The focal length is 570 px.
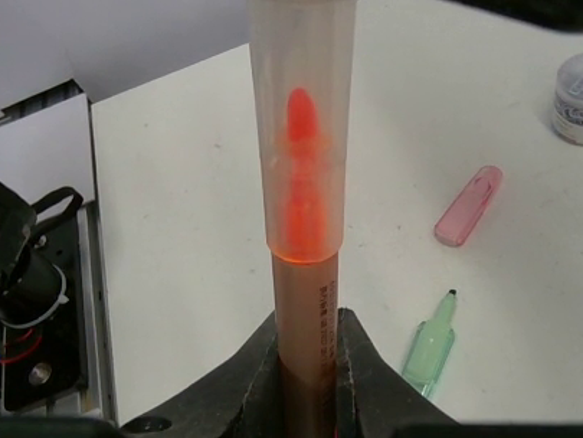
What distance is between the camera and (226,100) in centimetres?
64.7

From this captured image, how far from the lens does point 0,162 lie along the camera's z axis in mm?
686

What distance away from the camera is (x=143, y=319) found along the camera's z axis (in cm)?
49.3

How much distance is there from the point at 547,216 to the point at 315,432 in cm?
39.2

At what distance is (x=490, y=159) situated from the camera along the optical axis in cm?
49.5

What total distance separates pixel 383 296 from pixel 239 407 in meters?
0.370

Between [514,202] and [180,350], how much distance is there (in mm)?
303

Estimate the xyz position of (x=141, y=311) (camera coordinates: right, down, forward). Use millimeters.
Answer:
(-130, 82, 499)

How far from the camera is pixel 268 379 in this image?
3.82 inches

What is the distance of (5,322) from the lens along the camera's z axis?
50.2cm

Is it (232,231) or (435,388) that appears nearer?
(435,388)

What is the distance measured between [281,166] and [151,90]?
654 mm

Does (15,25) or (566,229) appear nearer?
(566,229)

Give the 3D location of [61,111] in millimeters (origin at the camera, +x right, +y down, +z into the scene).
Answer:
(-277, -128, 715)

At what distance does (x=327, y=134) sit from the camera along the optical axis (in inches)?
3.03

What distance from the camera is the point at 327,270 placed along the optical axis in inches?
3.56

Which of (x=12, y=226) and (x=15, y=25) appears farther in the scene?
(x=15, y=25)
